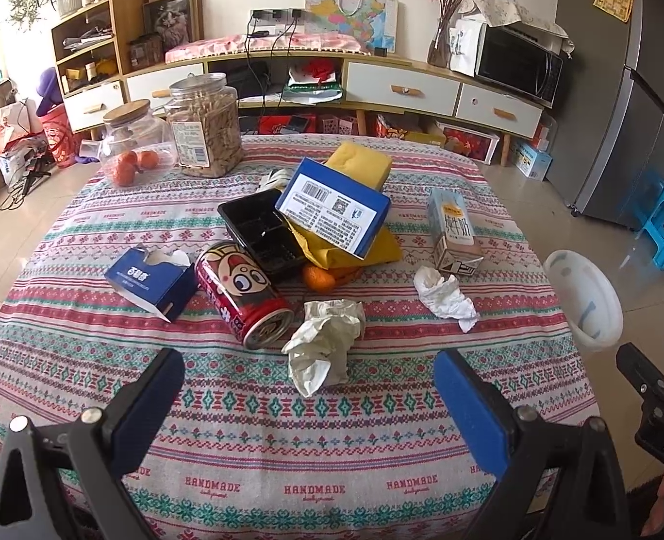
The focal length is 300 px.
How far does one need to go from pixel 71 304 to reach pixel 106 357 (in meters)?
0.097

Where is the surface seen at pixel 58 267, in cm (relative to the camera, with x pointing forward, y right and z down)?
(27.0, -35.8, -0.3)

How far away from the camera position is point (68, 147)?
1.005 m

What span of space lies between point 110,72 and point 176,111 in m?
1.122

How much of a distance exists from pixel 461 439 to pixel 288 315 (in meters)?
0.176

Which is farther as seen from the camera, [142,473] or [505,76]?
[505,76]

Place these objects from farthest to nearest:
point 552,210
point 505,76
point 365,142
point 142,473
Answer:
point 552,210, point 505,76, point 365,142, point 142,473

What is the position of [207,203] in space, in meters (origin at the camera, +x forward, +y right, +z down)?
(0.365, -0.164, -0.089)

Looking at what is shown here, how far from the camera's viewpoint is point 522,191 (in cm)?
115.6

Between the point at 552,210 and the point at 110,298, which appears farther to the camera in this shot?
the point at 552,210

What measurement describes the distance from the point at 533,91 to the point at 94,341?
5.223ft

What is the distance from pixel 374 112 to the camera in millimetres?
1124

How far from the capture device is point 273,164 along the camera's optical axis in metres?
0.438

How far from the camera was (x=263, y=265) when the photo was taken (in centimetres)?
25.9

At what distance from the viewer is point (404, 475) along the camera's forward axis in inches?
6.91

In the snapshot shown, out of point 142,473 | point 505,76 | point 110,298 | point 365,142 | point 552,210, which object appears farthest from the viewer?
point 552,210

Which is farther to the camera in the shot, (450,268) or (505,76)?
(505,76)

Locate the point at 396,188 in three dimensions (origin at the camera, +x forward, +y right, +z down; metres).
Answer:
(0.429, 0.098, -0.121)

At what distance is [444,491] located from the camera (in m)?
0.165

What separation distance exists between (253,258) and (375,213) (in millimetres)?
116

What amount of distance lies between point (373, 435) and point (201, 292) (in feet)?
0.660

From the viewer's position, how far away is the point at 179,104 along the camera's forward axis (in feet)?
1.084

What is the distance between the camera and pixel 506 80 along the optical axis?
2.967 ft
